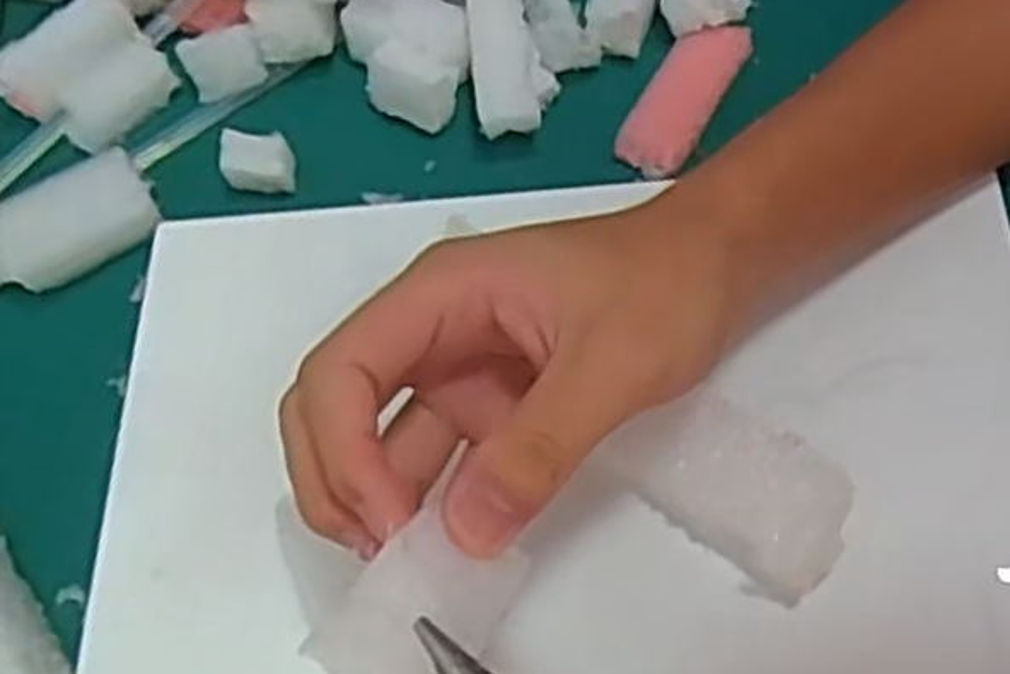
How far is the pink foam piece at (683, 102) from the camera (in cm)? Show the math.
Opposite edges: (736, 23), (641, 175)
Physical size ~ 6.8 cm
Size in the image = sqrt((736 - 641)**2 + (175 - 23)**2) = 179 px
Focal length ~ 1230 px
Depth = focal length * physical size / size in the image = 1230 * 6.8 / 179 = 46.7 cm
